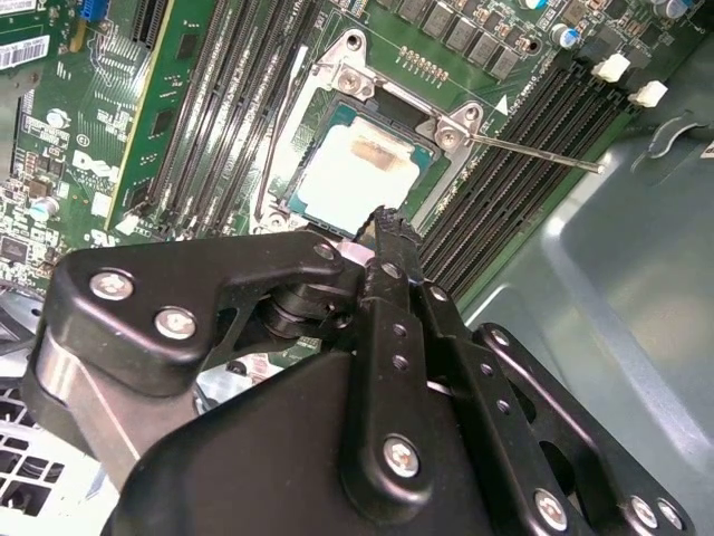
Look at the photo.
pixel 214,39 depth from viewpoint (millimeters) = 162
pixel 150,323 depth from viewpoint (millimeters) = 67
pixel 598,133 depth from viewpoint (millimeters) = 186
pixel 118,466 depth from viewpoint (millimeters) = 62
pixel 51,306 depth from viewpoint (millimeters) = 67
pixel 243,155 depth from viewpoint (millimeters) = 188
